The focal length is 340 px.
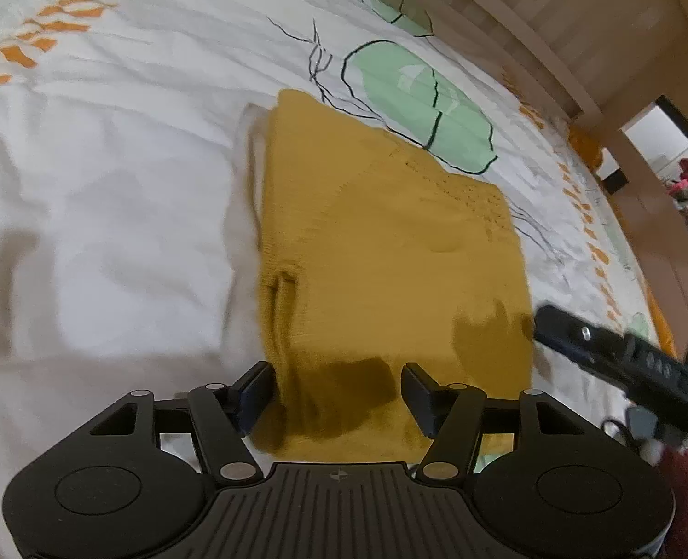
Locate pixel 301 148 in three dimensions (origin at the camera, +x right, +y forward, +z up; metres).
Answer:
(-0.024, 0.183, 0.074)

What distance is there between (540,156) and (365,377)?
0.610 m

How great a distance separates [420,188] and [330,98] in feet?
0.490

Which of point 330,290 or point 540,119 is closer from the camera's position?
point 330,290

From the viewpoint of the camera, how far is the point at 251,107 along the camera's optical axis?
0.217 meters

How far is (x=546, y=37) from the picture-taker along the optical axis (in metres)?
0.802

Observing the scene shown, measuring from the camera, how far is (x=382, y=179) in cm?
20.2

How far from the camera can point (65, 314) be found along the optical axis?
102mm

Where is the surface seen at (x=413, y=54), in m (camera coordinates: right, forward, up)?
(0.099, 0.406, 0.322)

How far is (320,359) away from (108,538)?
0.114 metres

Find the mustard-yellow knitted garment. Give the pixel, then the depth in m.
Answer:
(388, 261), 0.179 m

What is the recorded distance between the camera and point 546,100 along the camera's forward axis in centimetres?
95.0

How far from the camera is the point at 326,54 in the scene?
338mm

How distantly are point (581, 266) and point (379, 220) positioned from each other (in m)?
0.425

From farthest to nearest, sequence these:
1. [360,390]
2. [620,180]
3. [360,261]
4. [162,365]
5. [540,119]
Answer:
[620,180] → [540,119] → [360,261] → [360,390] → [162,365]

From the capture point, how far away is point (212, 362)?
0.426ft

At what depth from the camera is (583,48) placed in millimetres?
788

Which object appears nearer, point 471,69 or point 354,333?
point 354,333
